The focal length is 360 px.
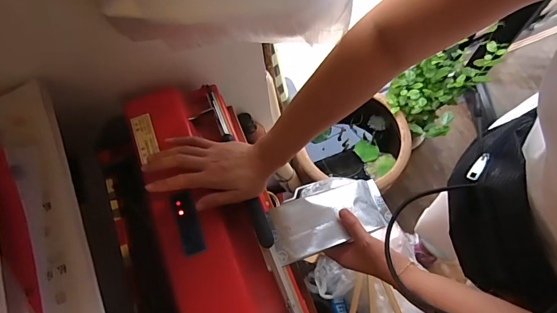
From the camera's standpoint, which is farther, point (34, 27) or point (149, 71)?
point (149, 71)

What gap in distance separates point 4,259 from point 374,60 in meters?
0.424

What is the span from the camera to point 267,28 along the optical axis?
16.78 inches

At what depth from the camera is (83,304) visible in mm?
372

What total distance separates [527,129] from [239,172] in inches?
14.06

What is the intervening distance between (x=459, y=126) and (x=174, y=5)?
1316 millimetres

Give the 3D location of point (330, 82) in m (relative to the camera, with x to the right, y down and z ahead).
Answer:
(0.058, -0.084, 0.404)

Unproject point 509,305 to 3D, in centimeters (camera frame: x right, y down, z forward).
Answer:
(25.4, 16.4, 39.4)

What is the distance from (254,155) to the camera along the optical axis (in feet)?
1.534

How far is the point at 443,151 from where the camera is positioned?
1.372 meters

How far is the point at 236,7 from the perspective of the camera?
40.5 centimetres

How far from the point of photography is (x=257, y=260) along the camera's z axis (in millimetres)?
468

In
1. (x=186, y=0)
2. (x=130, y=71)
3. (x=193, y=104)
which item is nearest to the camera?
(x=186, y=0)

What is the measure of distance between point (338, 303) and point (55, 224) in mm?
504

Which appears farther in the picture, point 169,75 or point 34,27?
point 169,75

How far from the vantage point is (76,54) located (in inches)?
18.22

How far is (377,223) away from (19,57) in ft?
1.705

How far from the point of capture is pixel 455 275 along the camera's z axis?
3.965ft

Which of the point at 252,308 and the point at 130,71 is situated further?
the point at 130,71

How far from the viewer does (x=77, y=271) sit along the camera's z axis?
38.6cm

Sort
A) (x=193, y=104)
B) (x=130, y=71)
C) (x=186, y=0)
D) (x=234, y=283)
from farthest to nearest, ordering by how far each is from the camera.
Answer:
1. (x=193, y=104)
2. (x=130, y=71)
3. (x=234, y=283)
4. (x=186, y=0)

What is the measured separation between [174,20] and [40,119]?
0.218m

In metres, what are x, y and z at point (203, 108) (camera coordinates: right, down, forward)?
(-0.121, -0.078, 0.580)
